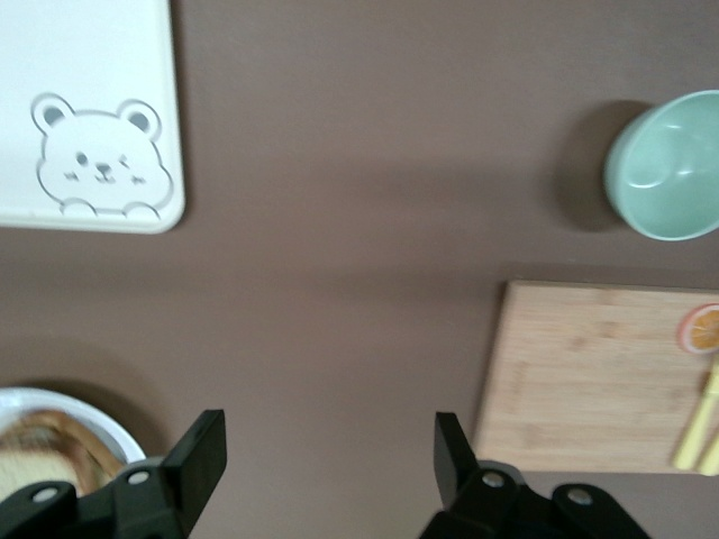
What's the approach-axis offset to the cutting board near column 592, row 390 from the fingertips? Roughly is fine.
For the fingertips to be even with the cutting board near column 592, row 390, the arm must advance 30 centimetres.
gripper pushed 40 centimetres where it points... still short of the green bowl near column 663, row 162? Reply YES or NO.
NO
Is it an upward or downward move in the gripper's image to point at the green bowl near column 663, row 162?
Seen from the hand camera, aiming at the green bowl near column 663, row 162 calls for a shift up.
lateral delta fingertips to the cutting board near column 592, row 390
Roughly is fine.
With respect to the gripper tips, the lateral displacement of the cutting board near column 592, row 390 is 27 centimetres to the right.
Compute the lateral displacement of the green bowl near column 663, row 162 from the center of the fingertips. Roughly is fine.
Seen from the wrist camera, the green bowl near column 663, row 162 is offset from the fingertips by 28 centimetres to the right.
